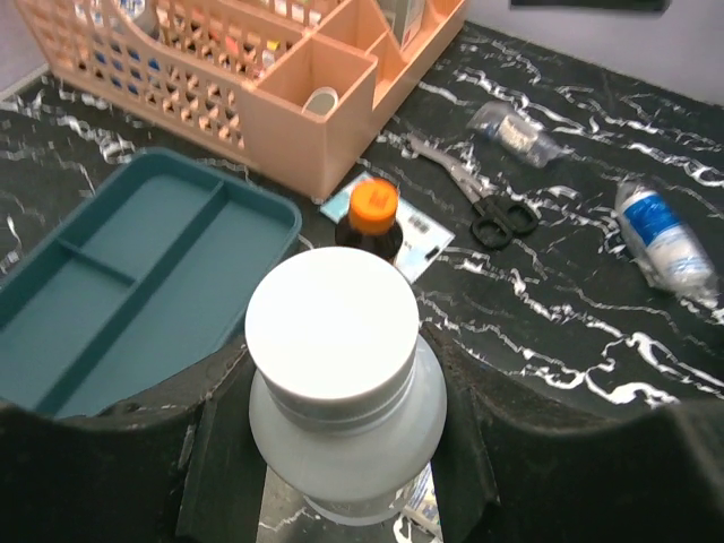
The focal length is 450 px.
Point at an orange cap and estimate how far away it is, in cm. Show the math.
Location: (373, 203)
Opposite edges: (369, 234), (378, 179)
Apparent size = √((378 − 369)² + (234 − 179)²) = 56 px
Real size ≈ 3.3 cm
Distance from the camera = focal length × real size ÷ apparent size = 450 × 3.3 ÷ 56 = 26.5 cm
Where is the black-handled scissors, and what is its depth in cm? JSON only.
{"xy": [503, 220], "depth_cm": 38.1}
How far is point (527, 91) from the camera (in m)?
0.475
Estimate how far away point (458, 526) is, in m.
0.088
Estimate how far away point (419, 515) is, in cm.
25.3
